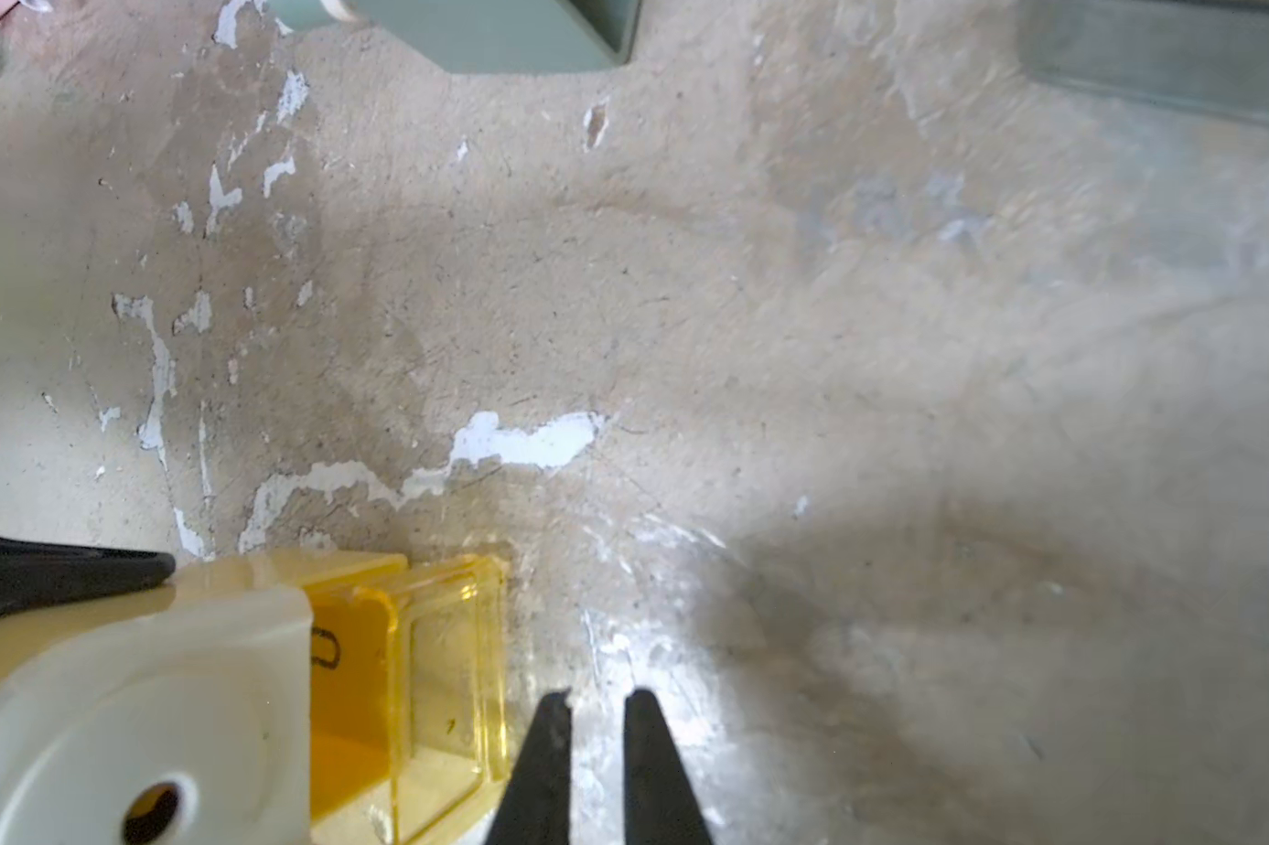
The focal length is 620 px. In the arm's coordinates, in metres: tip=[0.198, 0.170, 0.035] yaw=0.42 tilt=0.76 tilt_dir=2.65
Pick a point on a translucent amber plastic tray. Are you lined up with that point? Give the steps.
Translucent amber plastic tray: pixel (447, 684)
Spot straight below the gripper: (665, 670)
Offset right in the picture: about -0.050 m
Offset up in the picture: about -0.008 m
Picture right, in the arm's axes = (cos(yaw), sin(yaw)) = (cos(0.42), sin(0.42)) = (0.913, 0.408)
Picture up, in the arm's axes = (-sin(yaw), cos(yaw)) = (-0.408, 0.913)
Move = offset right * picture right + offset up * picture up = -0.050 * (0.913, 0.408) + (-0.008) * (-0.408, 0.913) = (-0.042, -0.028) m
New position = tip + move = (0.198, 0.170) + (-0.042, -0.028) = (0.156, 0.142) m
Length of the move = sqrt((-0.042)^2 + (-0.028)^2) = 0.050 m
Lined up (within 0.02 m)? 0.050 >= 0.02, so no
